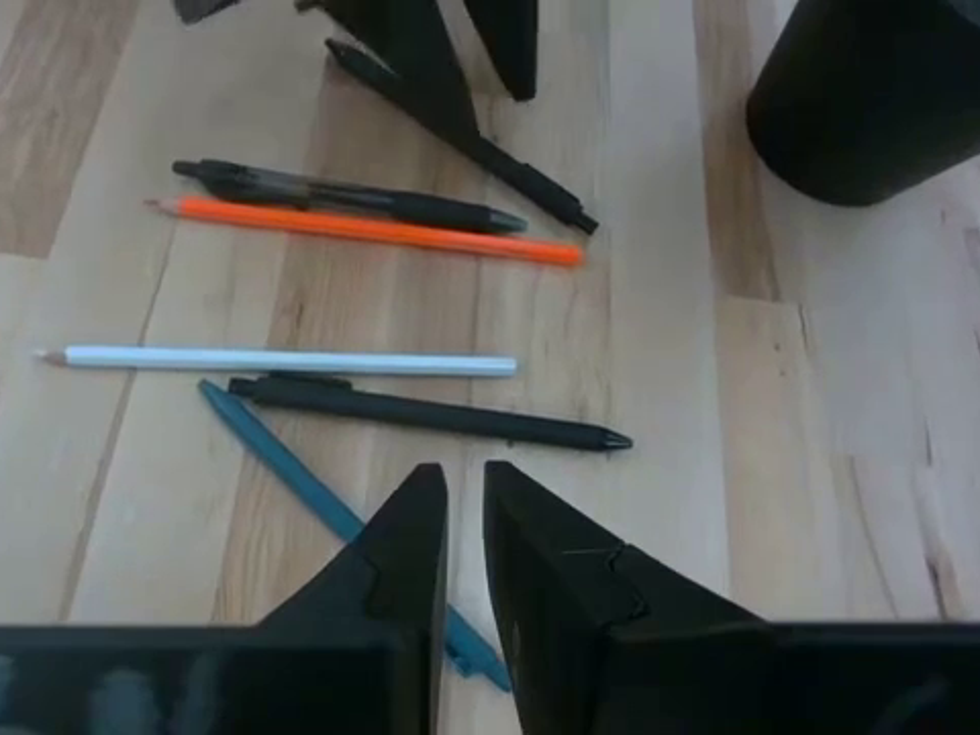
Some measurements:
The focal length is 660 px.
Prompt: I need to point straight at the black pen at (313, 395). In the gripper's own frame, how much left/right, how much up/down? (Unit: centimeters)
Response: The sideways and vertical offset from the gripper's axis to the black pen at (313, 395) is 4.2 cm to the left and 3.5 cm down.

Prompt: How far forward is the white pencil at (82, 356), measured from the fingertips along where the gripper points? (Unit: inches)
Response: About 4.9 in, forward only.

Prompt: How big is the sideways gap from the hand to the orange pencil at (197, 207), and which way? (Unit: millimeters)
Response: 91 mm to the left, roughly.

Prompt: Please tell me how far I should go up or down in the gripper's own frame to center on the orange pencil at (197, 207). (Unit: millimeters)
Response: It's 25 mm up in the gripper's frame.

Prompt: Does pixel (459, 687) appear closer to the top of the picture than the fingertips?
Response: No.

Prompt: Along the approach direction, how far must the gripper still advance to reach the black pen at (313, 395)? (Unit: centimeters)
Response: 12.1 cm.

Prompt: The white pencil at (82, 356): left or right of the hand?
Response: Easy: left.

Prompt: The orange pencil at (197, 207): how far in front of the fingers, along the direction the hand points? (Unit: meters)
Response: 0.171 m or so.

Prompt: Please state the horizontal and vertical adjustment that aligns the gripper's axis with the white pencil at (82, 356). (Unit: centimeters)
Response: It's 12.3 cm to the left and 2.1 cm down in the gripper's frame.

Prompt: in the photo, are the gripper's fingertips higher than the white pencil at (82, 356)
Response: No.

